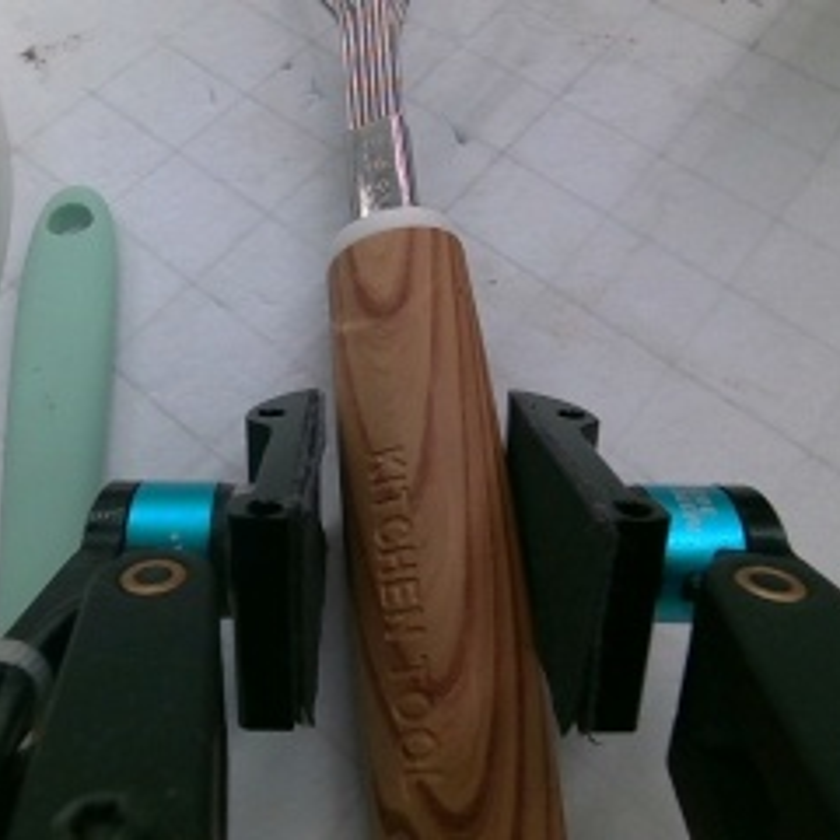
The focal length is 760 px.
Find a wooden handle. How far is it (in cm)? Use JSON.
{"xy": [460, 740], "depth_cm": 7.3}
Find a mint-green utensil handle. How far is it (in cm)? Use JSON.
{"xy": [68, 285], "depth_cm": 12.3}
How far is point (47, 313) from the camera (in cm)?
12.1
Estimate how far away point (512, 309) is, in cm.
12.8
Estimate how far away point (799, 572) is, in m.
0.066
